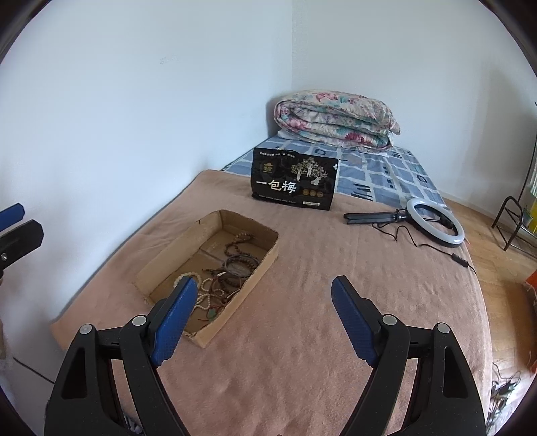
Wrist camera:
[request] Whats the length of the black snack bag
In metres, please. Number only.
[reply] 0.234
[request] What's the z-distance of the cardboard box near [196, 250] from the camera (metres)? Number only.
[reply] 0.440
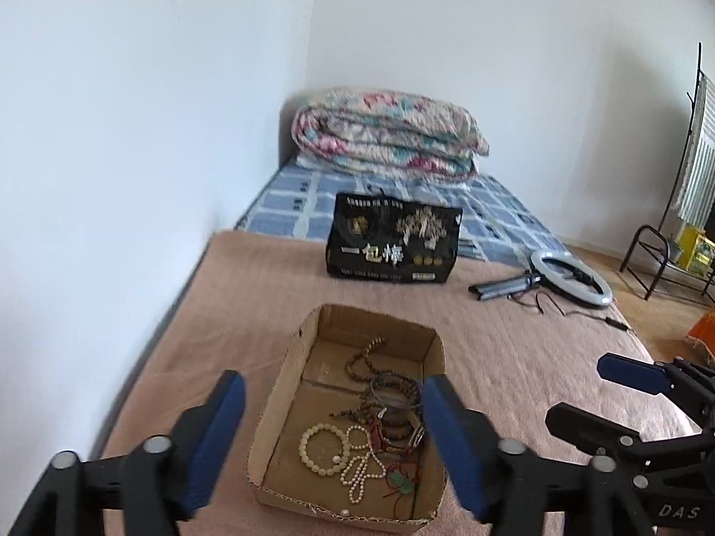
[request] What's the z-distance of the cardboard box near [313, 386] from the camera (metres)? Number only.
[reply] 0.402
